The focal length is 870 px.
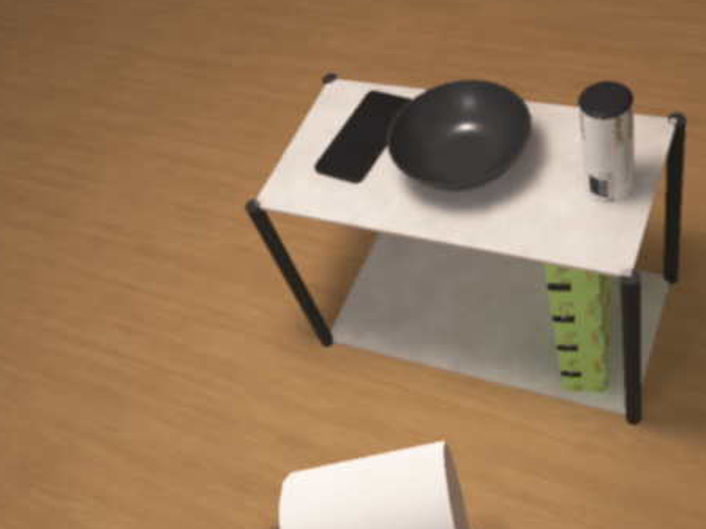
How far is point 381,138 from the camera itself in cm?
105.8

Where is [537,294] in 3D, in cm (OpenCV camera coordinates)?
(26.9, 4.4, 124.7)

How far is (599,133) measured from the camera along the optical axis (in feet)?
2.74

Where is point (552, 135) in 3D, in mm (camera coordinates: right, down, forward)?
(233, -152, 999)

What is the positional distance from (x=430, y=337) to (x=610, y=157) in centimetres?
47.2

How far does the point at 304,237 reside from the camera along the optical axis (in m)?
1.44

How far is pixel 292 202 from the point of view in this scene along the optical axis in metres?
1.04

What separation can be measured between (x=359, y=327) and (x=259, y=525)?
313mm

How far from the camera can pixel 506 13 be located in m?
1.65

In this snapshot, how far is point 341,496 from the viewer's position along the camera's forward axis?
1.263ft

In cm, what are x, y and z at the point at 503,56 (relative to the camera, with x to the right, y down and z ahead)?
(27.6, -38.5, 157.6)

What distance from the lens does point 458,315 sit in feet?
4.14

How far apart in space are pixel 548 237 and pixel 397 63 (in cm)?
81.6

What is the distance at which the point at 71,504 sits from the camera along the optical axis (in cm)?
125.7

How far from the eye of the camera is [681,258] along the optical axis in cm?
122.5
